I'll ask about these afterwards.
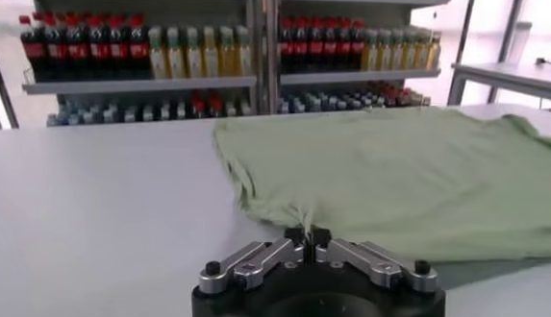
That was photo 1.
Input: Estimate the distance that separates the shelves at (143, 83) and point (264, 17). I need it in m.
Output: Taking depth into account, the shelves at (143, 83) and point (264, 17) are 0.55 metres apart.
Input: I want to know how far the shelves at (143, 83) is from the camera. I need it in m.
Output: The shelves at (143, 83) has a depth from the camera of 1.30 metres.
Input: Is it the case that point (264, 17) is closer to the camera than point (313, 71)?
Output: yes
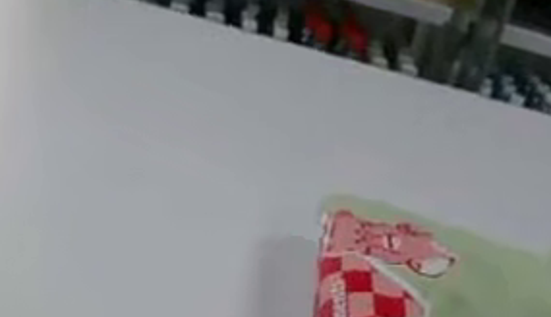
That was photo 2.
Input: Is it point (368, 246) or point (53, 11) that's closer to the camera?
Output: Comparing how far point (368, 246) and point (53, 11) are from the camera, the nearer is point (368, 246).
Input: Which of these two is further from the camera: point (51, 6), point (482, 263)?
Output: Between point (51, 6) and point (482, 263), the greater distance from the camera belongs to point (51, 6).
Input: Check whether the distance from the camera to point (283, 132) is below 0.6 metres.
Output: yes
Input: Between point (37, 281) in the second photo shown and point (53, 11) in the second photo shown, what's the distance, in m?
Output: Between point (37, 281) in the second photo shown and point (53, 11) in the second photo shown, the distance is 0.29 metres.
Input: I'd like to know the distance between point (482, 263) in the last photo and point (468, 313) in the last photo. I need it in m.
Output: From point (482, 263) in the last photo to point (468, 313) in the last photo it is 0.04 metres.
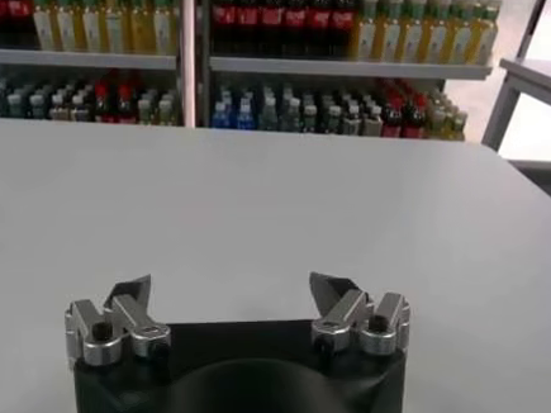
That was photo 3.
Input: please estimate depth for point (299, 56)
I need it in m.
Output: From where the picture was taken, point (299, 56) is about 1.33 metres away.
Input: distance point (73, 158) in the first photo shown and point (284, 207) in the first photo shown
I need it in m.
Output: The Euclidean distance from point (73, 158) in the first photo shown to point (284, 207) in the first photo shown measures 0.34 metres.
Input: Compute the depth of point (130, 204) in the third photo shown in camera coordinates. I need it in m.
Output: From where the picture was taken, point (130, 204) in the third photo shown is about 0.41 metres away.
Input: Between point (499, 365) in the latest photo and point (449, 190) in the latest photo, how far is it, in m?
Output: The distance of point (449, 190) in the latest photo from point (499, 365) in the latest photo is about 0.25 metres.
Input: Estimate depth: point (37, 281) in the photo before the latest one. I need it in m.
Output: Along the camera's viewing axis, point (37, 281) in the photo before the latest one is 0.25 metres out.
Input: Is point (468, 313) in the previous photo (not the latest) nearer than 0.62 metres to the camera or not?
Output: yes
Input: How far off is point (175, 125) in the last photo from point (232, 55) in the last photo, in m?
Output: The Euclidean distance from point (232, 55) in the last photo to point (175, 125) in the last photo measures 0.31 metres.
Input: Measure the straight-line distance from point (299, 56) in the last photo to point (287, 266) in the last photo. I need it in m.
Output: The actual distance between point (299, 56) in the last photo and point (287, 266) in the last photo is close to 1.11 metres.
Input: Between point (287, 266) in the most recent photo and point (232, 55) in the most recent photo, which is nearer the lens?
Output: Between point (287, 266) in the most recent photo and point (232, 55) in the most recent photo, the nearer to the camera turns out to be point (287, 266) in the most recent photo.
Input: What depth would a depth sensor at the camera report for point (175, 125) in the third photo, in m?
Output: From the lens, point (175, 125) in the third photo is about 1.43 metres away.
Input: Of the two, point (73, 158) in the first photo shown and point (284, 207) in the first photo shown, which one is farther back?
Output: Ranking point (73, 158) in the first photo shown and point (284, 207) in the first photo shown by depth, the farther comes out as point (73, 158) in the first photo shown.
